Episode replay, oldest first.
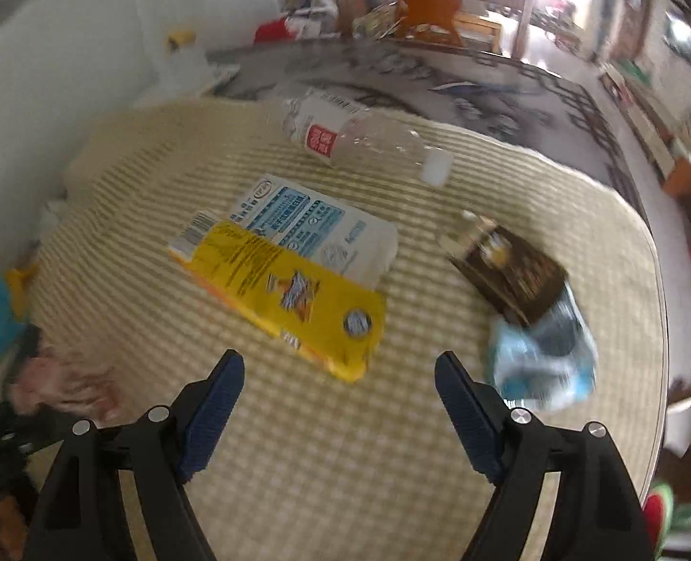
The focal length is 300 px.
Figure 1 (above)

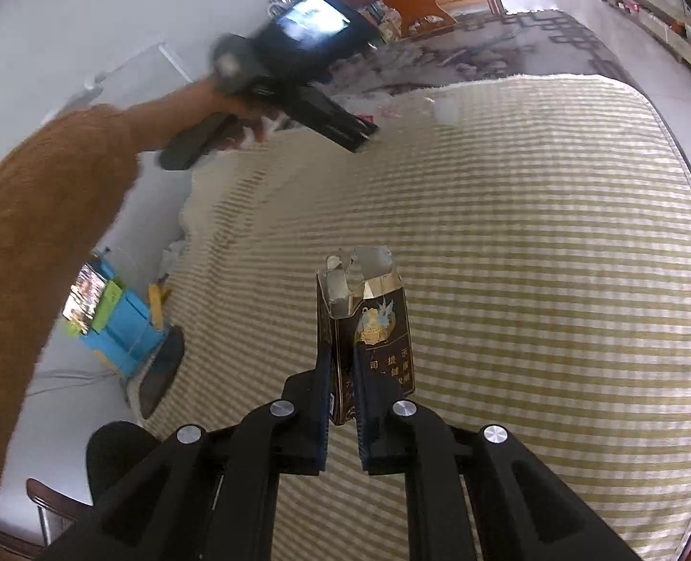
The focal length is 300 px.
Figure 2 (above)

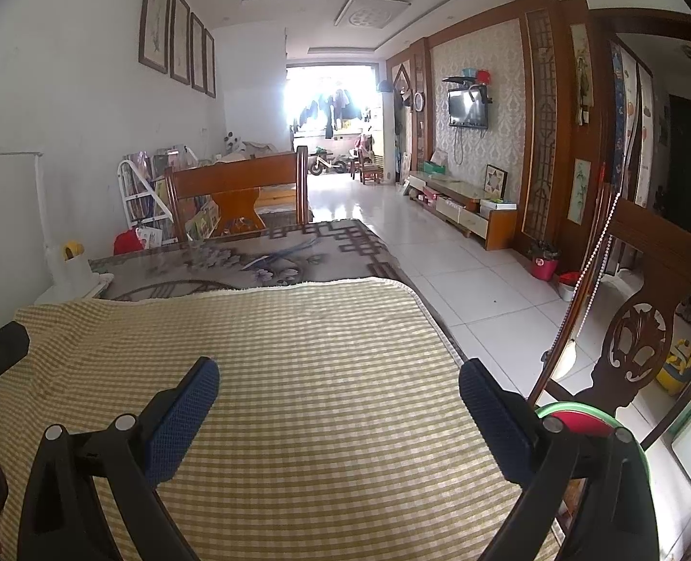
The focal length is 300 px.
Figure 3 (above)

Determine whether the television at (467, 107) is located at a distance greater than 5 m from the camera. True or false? False.
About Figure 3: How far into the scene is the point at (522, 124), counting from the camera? 2.041 m.
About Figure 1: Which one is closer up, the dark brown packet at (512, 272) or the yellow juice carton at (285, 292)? The yellow juice carton.
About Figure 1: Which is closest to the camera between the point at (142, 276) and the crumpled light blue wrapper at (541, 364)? The crumpled light blue wrapper at (541, 364).
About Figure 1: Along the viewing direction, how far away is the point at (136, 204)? 0.274 m.
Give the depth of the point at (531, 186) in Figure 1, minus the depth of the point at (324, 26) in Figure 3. -2.566 m.
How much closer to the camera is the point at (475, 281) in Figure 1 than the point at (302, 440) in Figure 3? 0.065 m.
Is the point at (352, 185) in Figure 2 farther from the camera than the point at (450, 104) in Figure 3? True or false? False.
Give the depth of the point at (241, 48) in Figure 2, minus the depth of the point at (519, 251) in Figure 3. -2.172 m.
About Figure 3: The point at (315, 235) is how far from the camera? 0.708 m.
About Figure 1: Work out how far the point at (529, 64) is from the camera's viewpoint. 0.367 m.
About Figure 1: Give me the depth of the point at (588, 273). 0.179 m.
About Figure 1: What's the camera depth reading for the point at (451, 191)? 0.228 m.
